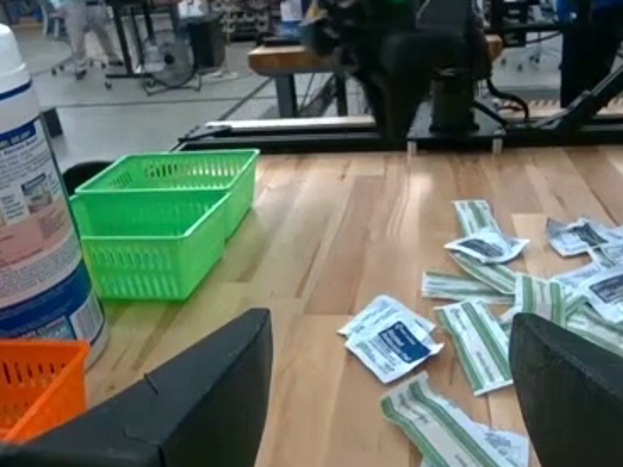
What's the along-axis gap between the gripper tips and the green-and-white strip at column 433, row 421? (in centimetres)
about 15.7 cm
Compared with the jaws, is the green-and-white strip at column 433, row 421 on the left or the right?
right
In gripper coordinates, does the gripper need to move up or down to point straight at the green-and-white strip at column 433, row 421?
down
